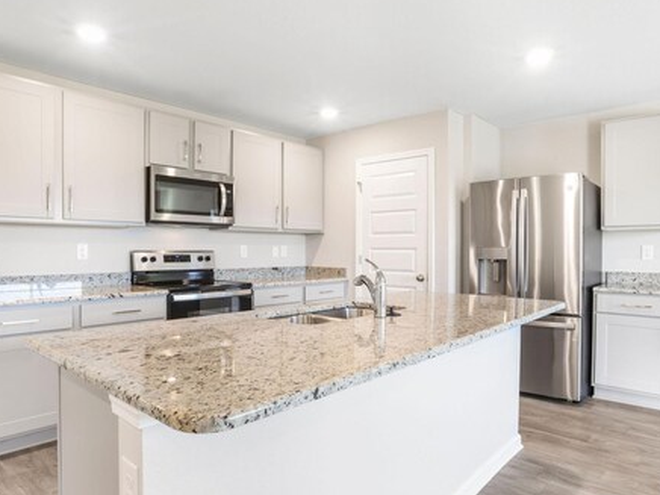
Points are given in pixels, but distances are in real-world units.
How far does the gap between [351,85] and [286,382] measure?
288cm

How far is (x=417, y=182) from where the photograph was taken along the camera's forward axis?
4.21 metres

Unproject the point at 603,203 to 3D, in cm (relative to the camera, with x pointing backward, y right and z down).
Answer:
(-393, 227, -36)

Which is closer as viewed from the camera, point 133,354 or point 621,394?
point 133,354

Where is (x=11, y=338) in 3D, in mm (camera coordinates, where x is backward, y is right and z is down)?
(-2565, -1732, 495)

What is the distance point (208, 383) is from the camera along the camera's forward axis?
102 cm

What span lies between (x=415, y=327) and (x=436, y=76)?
7.12ft

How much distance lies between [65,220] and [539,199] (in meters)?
3.41

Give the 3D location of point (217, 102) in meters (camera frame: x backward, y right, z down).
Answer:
(-3.89, -0.92, -1.19)

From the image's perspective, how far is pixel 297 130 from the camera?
15.9ft

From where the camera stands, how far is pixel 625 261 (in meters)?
3.97

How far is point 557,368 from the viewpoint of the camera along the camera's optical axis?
3.60m

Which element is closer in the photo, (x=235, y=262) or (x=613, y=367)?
(x=613, y=367)

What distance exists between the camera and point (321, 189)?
4915mm

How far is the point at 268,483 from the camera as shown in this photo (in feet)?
4.17

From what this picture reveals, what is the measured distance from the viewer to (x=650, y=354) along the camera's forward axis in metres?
3.47

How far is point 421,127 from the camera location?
4182 millimetres

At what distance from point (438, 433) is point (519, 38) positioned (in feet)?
7.19

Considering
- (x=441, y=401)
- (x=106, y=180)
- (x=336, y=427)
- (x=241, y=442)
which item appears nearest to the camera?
(x=241, y=442)

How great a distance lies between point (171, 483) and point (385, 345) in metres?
0.68

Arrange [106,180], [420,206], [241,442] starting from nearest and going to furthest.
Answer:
[241,442], [106,180], [420,206]

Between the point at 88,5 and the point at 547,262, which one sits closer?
the point at 88,5

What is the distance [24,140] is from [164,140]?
3.09 feet
